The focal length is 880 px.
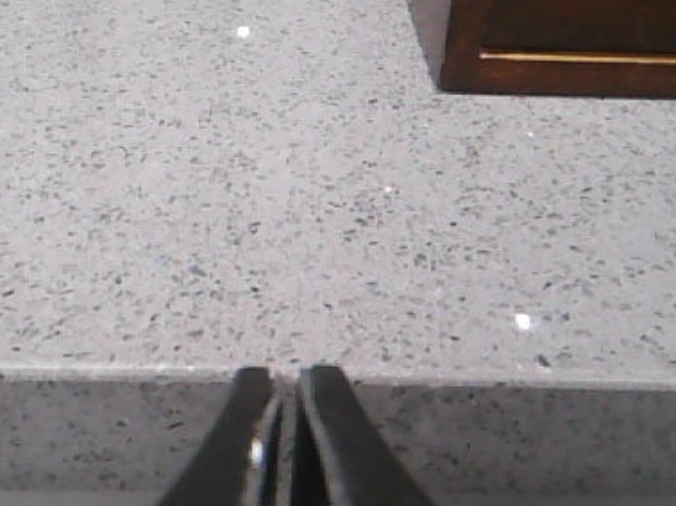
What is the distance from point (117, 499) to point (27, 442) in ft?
0.085

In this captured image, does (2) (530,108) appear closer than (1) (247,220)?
No

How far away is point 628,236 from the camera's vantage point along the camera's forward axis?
9.13 inches

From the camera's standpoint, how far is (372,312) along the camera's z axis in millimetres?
206

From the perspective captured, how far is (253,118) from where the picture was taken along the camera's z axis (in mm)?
266

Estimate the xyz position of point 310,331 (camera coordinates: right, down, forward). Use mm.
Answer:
(-6, 18, 200)

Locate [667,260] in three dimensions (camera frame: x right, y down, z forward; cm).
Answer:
(8.2, 0.1, 22.6)

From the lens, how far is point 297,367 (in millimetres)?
191

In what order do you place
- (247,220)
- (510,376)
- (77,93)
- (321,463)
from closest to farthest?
(321,463), (510,376), (247,220), (77,93)

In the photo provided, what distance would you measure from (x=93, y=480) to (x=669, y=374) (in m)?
0.128

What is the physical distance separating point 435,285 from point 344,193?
41 millimetres

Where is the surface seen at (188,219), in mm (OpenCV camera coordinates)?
(-39, -9, 228)

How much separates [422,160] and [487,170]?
1.8 centimetres

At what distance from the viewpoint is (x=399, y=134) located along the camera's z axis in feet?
0.865

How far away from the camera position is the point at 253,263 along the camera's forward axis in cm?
21.6

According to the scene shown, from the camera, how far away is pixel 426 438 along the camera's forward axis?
198 millimetres

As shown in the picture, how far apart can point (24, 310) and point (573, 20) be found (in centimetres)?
18.0

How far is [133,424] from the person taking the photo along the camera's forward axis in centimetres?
19.1

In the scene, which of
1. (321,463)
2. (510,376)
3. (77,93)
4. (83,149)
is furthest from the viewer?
(77,93)

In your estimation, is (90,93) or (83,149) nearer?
(83,149)

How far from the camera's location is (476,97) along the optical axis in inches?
11.13

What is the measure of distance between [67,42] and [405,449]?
0.187 meters

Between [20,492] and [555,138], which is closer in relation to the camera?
[20,492]
